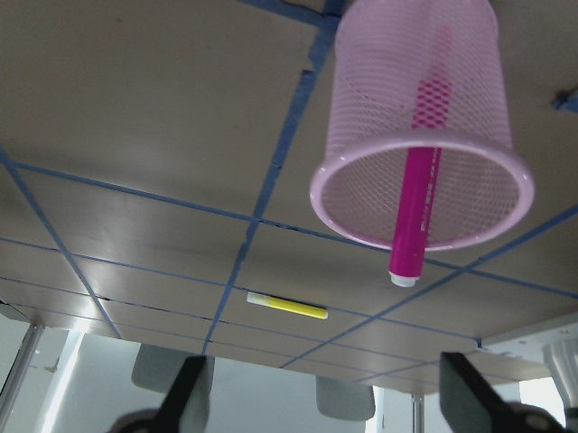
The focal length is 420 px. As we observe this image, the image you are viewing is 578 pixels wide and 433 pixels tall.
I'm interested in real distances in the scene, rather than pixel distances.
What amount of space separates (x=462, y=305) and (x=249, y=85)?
457 mm

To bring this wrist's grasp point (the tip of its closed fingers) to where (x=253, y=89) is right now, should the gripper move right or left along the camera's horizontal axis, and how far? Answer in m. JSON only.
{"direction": "left", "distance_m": 0.037}

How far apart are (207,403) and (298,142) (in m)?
0.203

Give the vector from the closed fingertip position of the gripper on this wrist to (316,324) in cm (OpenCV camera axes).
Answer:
(2.9, 14.2, 60.1)

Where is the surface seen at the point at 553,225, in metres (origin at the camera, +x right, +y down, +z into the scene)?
(0.226, 0.010, 0.363)

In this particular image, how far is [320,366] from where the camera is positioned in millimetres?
1156

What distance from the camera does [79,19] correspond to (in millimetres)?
234

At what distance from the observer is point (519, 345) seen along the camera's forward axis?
26.10 inches

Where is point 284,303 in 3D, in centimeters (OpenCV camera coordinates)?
(-1.6, 14.2, 65.9)

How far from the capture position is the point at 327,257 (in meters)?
0.489

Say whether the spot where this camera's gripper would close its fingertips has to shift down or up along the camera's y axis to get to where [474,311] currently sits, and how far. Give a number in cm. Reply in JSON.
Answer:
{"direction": "down", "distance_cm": 8.0}

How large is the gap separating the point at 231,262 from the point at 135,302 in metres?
0.350

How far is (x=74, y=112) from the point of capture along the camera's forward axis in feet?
1.014

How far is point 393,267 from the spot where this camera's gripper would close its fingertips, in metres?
0.058

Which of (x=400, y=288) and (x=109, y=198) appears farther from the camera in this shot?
(x=400, y=288)

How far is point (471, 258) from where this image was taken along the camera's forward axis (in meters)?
0.443

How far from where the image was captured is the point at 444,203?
0.216 m

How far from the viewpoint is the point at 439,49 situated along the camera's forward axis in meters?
0.175

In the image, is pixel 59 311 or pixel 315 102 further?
pixel 59 311

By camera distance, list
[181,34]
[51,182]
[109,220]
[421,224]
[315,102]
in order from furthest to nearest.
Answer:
[109,220] > [51,182] > [315,102] > [181,34] > [421,224]

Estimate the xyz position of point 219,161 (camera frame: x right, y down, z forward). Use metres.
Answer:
(-0.061, -0.042, 0.342)

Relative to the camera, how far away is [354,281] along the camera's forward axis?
0.548 m

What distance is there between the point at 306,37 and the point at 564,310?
1.698 feet

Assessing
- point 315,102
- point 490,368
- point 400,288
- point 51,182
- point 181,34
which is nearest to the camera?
point 181,34

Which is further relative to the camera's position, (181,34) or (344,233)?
(181,34)

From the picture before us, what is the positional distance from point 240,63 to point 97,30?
0.084 metres

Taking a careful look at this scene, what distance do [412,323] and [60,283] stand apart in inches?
24.04
